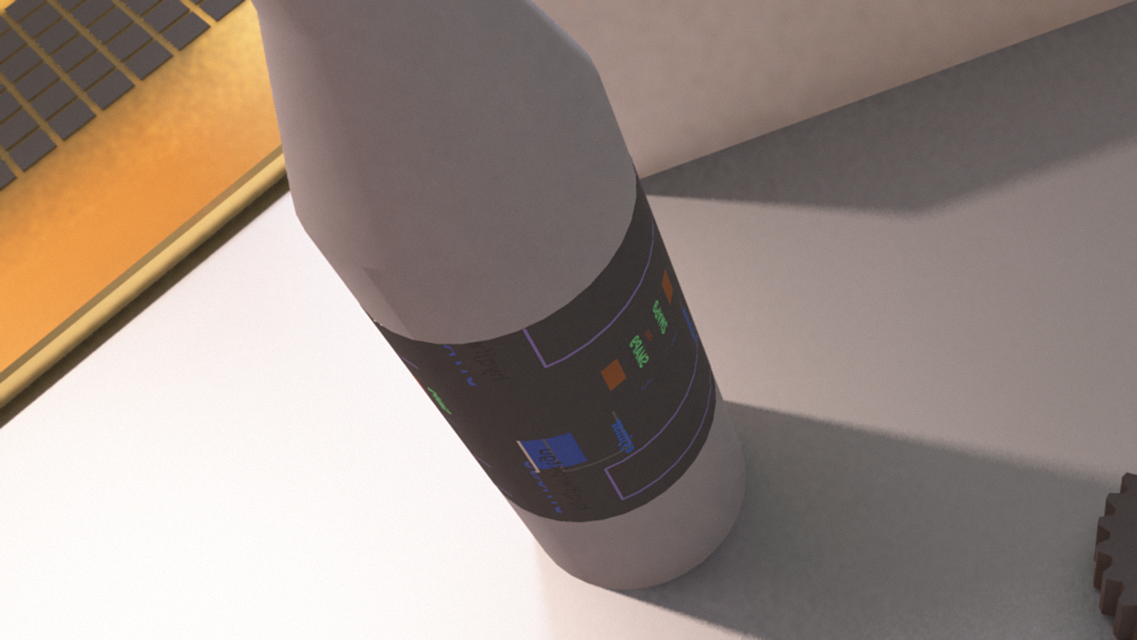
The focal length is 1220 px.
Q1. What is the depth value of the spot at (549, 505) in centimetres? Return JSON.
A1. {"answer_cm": 27.4}

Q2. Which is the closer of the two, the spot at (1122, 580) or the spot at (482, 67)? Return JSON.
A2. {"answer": "spot at (482, 67)"}

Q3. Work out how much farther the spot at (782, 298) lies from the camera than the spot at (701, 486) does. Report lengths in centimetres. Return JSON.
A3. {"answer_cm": 5.9}

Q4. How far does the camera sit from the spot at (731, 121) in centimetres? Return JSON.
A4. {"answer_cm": 37.6}

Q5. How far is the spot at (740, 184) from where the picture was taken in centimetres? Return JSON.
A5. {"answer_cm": 37.4}

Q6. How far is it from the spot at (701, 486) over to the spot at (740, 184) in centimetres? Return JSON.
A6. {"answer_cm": 12.1}

